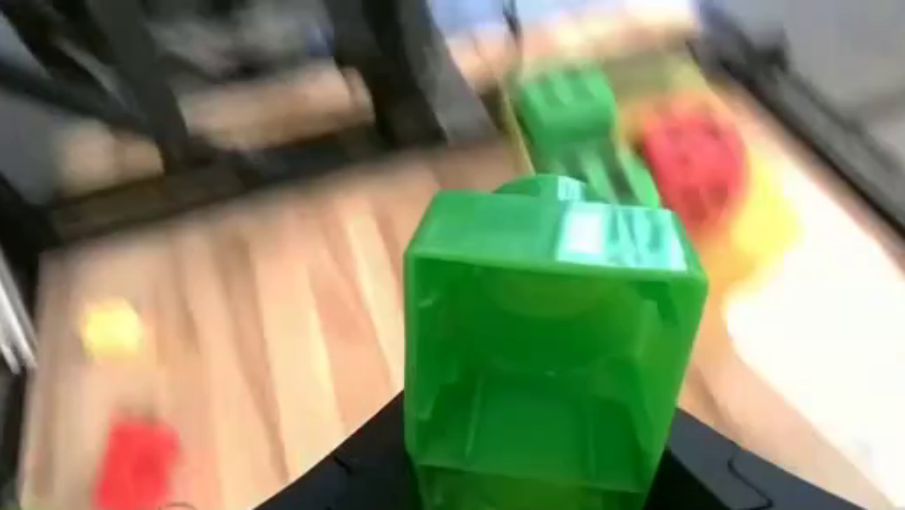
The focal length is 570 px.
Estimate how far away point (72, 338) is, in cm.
48.0
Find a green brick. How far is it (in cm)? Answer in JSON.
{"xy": [543, 359], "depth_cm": 7.1}
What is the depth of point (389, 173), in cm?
57.4
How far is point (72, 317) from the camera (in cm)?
49.4
